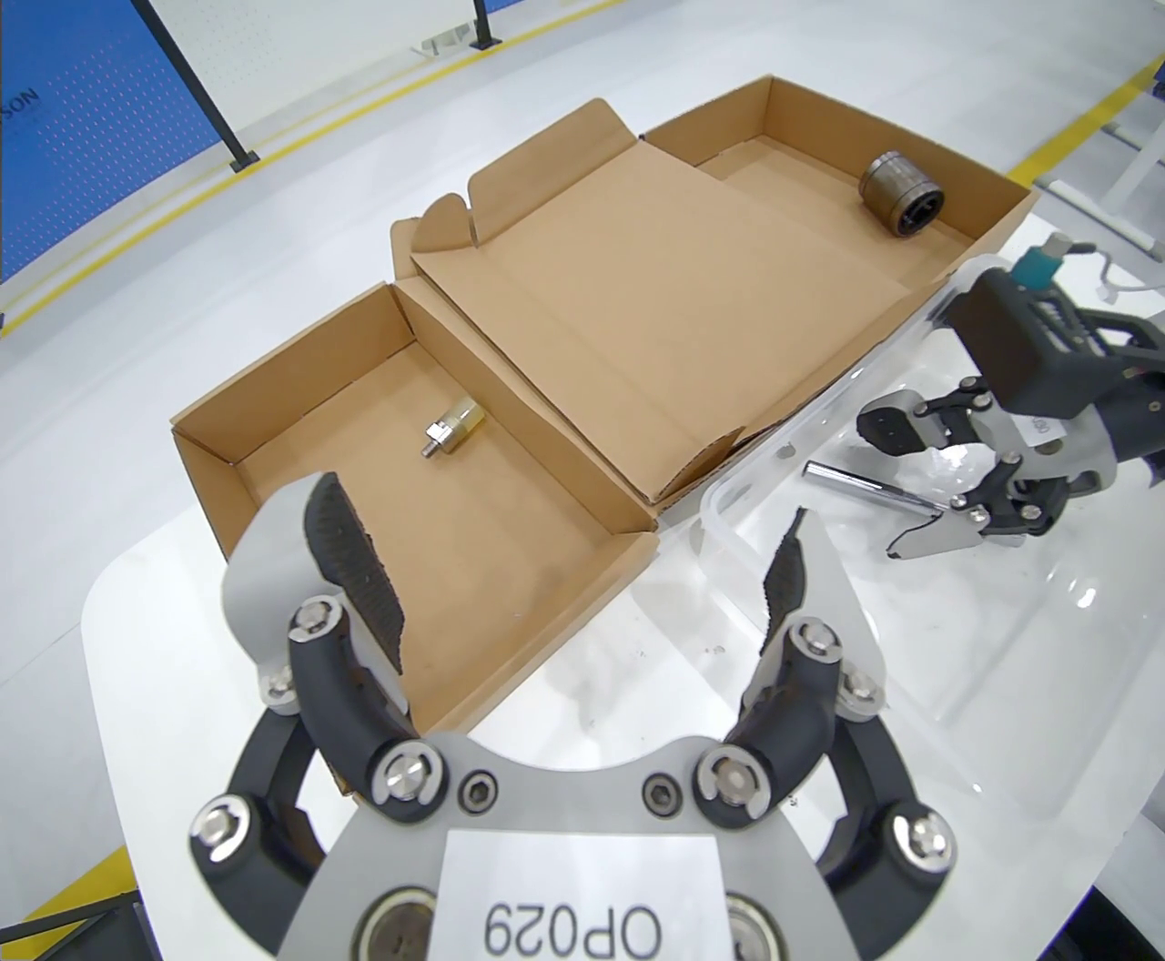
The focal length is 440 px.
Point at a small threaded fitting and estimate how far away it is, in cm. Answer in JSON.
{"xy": [450, 429], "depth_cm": 35.3}
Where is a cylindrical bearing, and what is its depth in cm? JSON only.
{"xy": [902, 194], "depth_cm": 39.8}
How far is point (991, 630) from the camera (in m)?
0.270
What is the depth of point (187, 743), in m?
0.292
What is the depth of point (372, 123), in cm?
202.8
